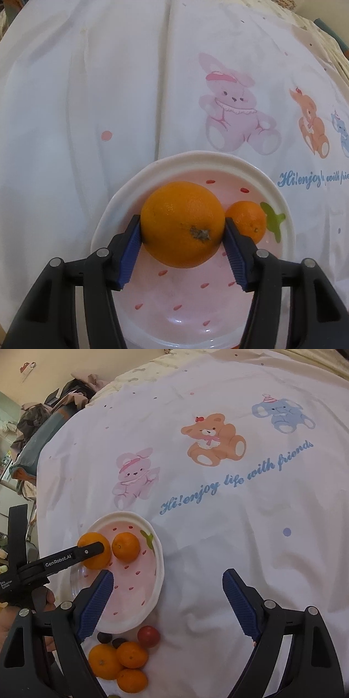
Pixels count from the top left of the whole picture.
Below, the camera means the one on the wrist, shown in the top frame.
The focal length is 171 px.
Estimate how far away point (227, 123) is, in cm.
18.2
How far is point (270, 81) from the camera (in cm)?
22.3
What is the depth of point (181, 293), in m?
0.13
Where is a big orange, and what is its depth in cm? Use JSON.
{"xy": [182, 223], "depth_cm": 9.4}
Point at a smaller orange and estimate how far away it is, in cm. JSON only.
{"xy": [247, 221], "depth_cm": 13.4}
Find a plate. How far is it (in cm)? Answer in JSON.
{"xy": [115, 199], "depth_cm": 11.8}
